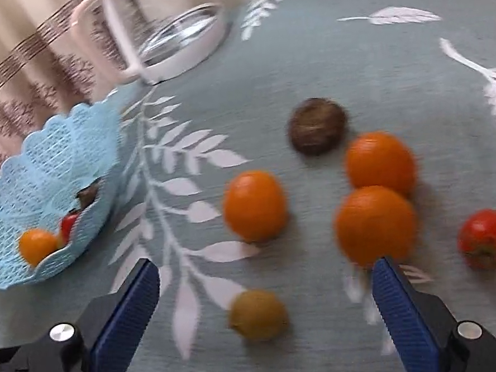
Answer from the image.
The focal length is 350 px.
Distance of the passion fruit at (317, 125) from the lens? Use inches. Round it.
9 inches or so.

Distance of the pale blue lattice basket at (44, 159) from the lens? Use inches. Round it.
14 inches or so.

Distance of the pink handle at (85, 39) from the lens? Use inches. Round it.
14 inches or so.

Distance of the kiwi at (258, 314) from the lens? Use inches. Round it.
6 inches or so.

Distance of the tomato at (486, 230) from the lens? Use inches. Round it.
5 inches or so.

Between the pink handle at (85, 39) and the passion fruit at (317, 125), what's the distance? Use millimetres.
approx 327 millimetres

